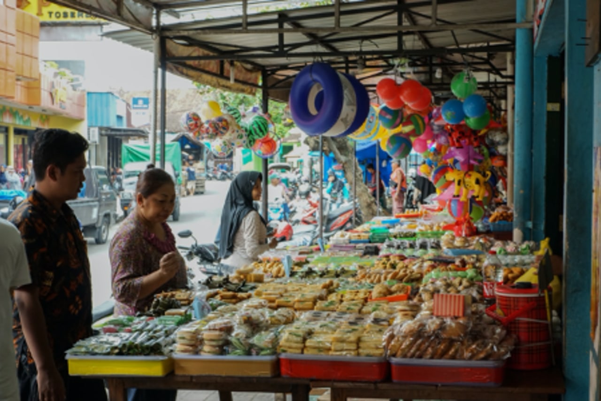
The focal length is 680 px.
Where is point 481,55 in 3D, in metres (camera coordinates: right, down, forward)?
(3.95, -3.16, 14.88)

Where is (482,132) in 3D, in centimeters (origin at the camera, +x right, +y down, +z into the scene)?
(270, -101, 1012)

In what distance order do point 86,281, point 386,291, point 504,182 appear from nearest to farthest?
point 86,281 < point 386,291 < point 504,182

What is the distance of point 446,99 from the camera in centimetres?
1539

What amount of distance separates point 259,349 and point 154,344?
1.56 ft

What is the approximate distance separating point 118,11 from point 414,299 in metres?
3.59

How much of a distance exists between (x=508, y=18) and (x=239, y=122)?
4.05 m

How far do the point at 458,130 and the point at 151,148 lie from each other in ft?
15.6

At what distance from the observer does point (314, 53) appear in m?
7.55

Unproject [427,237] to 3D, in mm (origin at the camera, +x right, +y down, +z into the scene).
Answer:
(1556, 453, 8398)

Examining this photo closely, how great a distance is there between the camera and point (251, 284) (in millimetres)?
4871

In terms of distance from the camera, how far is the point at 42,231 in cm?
305

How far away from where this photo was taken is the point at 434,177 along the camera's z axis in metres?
10.7

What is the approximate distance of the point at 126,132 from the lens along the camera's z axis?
32031mm

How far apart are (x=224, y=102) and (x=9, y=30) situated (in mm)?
9337

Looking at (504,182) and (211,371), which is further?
(504,182)

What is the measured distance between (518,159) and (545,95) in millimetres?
901

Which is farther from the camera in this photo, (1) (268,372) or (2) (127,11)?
(2) (127,11)

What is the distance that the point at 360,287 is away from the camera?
4.65m

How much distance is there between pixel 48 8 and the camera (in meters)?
22.1

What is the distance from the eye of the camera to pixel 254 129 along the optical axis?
1008 centimetres

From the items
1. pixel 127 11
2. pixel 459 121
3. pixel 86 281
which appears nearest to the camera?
pixel 86 281
